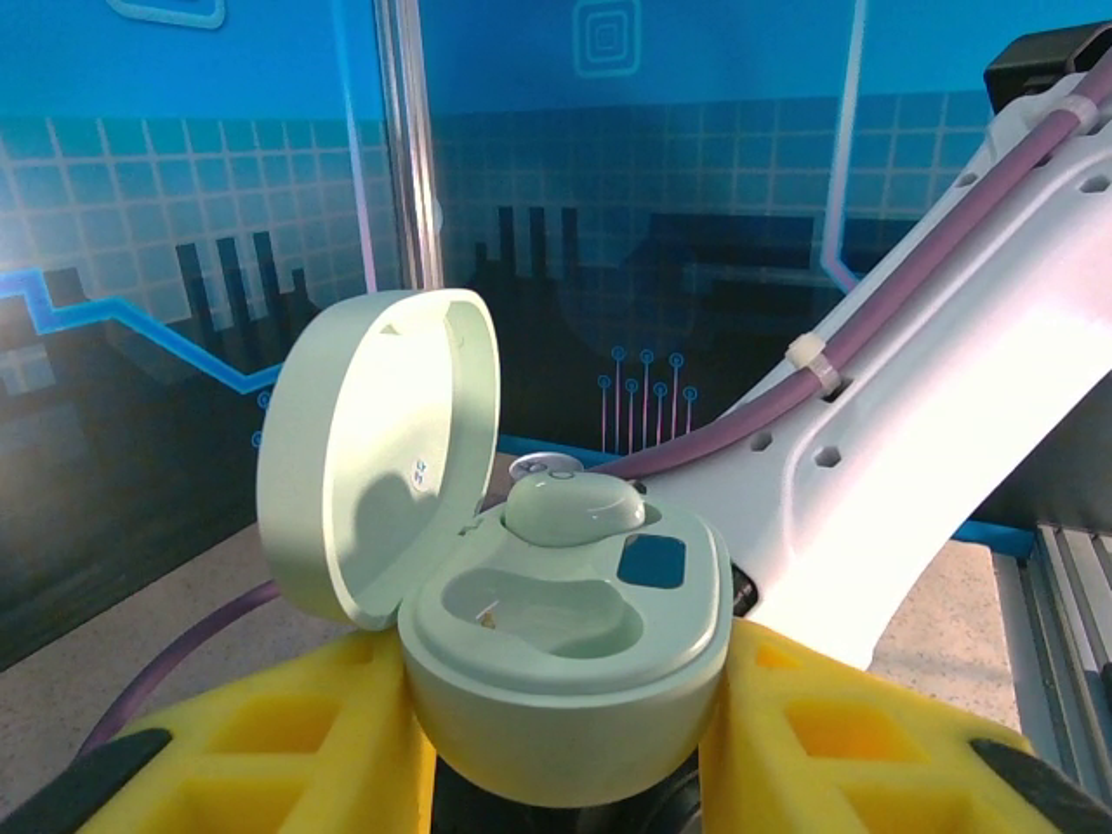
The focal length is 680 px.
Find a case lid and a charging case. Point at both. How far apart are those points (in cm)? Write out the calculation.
Case lid: pixel (379, 430), depth ≈ 9.3 cm
Charging case: pixel (565, 664), depth ≈ 6.6 cm
Gap across the image ≈ 3.4 cm
Depth gap = 9.3 - 6.6 = 2.7 cm
Total distance = √(gap across the image² + depth gap²) = √(3.4² + 2.7²) = 4.3 cm
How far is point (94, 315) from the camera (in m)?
0.555
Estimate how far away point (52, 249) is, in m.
0.521
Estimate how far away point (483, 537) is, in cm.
9.5
